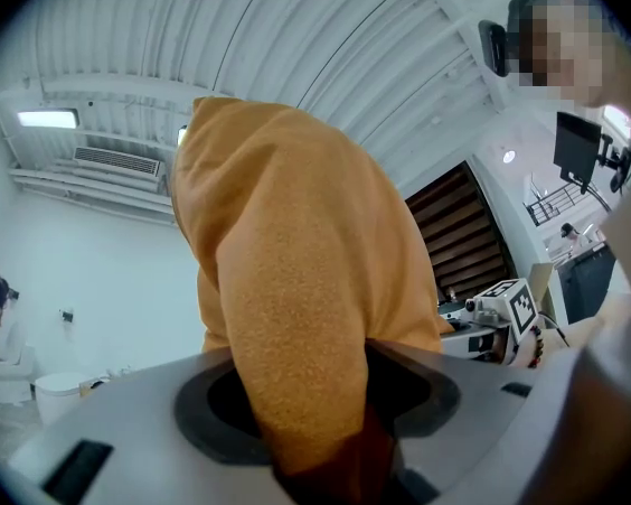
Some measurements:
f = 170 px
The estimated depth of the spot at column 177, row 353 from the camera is 1334 millimeters.
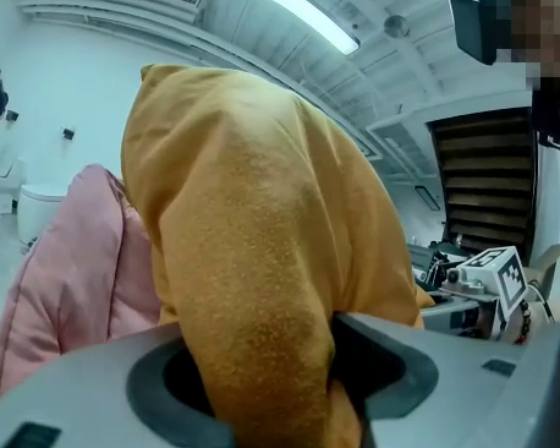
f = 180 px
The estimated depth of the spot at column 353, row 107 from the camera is 2237 millimeters.
